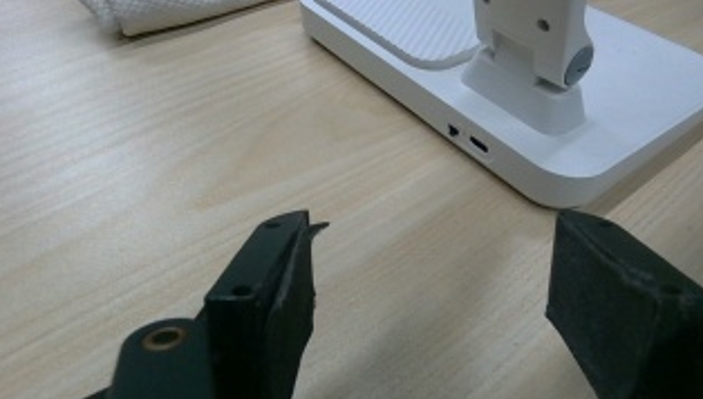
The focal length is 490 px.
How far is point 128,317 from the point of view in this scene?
14.0 centimetres

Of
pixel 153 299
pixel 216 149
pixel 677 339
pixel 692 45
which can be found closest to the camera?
pixel 677 339

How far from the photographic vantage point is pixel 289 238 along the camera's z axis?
0.292 feet

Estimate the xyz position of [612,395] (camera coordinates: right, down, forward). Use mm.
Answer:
(42, 31, 73)

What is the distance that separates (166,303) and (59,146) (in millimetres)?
94

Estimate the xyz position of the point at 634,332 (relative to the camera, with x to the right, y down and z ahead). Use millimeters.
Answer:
(42, 20, 68)

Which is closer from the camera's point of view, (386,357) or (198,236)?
(386,357)

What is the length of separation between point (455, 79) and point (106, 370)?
14.6cm

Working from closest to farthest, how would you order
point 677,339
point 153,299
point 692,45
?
1. point 677,339
2. point 153,299
3. point 692,45

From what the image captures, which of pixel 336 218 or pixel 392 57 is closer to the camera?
pixel 336 218

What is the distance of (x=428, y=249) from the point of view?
15.1 cm

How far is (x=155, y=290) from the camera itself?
0.15 m

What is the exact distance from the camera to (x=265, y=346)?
7.1cm

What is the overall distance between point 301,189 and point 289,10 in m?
0.14

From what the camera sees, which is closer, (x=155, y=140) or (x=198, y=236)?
(x=198, y=236)

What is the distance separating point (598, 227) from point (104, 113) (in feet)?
0.65

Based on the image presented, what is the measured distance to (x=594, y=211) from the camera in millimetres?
159

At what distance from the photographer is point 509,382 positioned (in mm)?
119

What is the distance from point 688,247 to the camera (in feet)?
0.48

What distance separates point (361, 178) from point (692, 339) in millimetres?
124

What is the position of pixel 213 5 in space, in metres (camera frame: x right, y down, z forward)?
(-0.072, -0.102, 0.264)

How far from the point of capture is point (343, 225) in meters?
0.16

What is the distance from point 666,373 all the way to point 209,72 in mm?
215
